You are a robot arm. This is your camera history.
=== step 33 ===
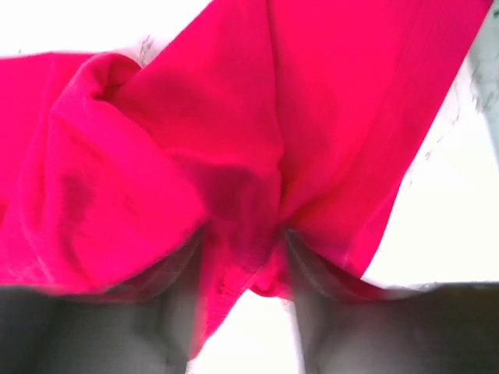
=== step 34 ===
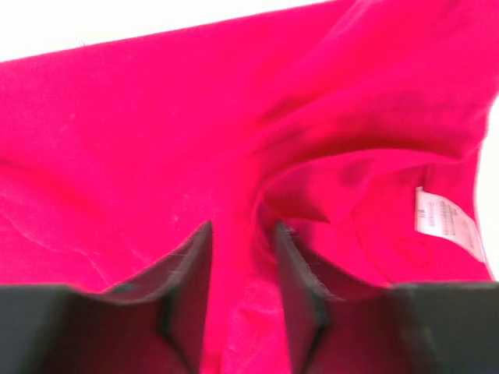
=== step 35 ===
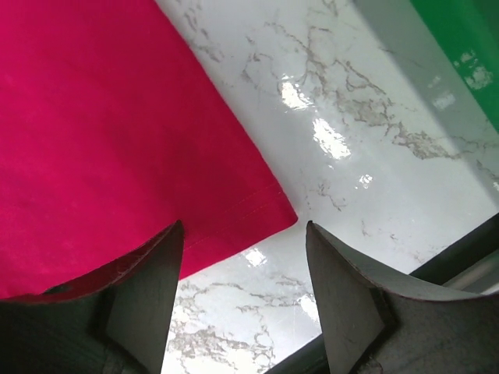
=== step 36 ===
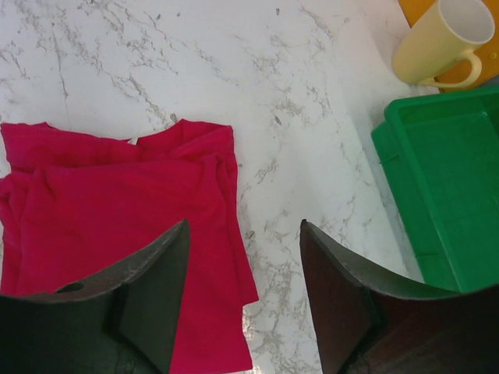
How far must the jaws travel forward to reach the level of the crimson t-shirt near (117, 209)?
Roughly 9.2cm ahead of the tips.
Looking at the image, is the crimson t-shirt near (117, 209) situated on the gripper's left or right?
I'm going with left.
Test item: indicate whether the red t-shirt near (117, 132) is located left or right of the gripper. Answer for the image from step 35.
Should be left.
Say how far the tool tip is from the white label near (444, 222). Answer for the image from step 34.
The fingertips are 10.0cm from the white label near (444, 222).
